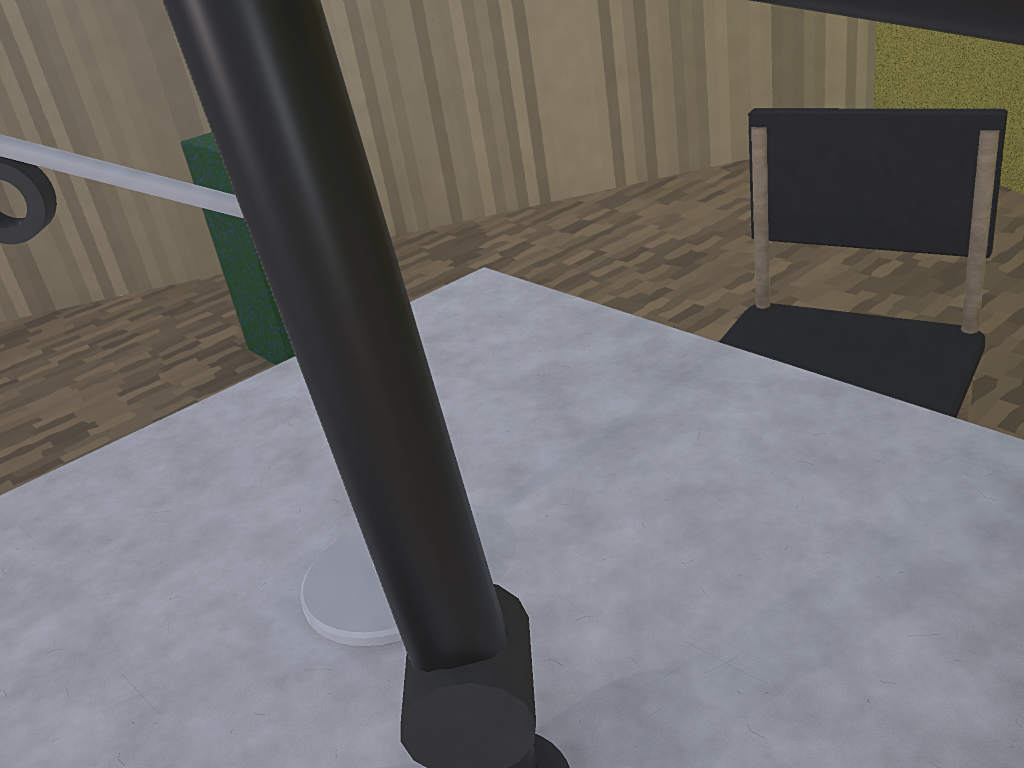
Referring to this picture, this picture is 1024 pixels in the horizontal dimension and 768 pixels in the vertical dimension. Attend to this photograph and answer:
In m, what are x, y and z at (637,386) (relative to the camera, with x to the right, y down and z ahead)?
(0.129, 0.003, 0.962)

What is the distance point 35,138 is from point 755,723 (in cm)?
364.9

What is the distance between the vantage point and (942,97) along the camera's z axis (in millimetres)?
3629

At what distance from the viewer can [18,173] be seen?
57.7cm

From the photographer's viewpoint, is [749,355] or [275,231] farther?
[749,355]

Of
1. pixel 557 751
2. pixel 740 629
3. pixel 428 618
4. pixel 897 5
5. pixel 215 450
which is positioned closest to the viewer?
pixel 897 5

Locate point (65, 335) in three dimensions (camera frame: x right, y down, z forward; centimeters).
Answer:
(-168.6, -18.3, 353.1)

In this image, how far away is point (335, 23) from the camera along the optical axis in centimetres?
350.7

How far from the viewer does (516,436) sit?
91.5cm

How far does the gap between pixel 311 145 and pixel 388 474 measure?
0.140 metres

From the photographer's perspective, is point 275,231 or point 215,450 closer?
point 275,231

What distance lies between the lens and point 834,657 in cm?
62.2

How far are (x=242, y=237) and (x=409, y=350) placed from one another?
8.313 ft

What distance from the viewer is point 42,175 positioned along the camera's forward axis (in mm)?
594

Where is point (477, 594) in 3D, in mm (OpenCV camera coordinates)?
(-16, 100, 443)

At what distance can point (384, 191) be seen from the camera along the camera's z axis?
3.838 m

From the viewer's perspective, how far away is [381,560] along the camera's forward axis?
0.426m

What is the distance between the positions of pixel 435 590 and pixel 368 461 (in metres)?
0.076

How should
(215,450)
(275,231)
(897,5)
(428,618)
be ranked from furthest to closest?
(215,450)
(428,618)
(275,231)
(897,5)

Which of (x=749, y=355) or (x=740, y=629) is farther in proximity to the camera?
(x=749, y=355)

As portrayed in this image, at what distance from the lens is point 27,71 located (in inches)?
132.62

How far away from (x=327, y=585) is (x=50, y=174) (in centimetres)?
336.5

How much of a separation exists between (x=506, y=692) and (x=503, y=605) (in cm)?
5.9
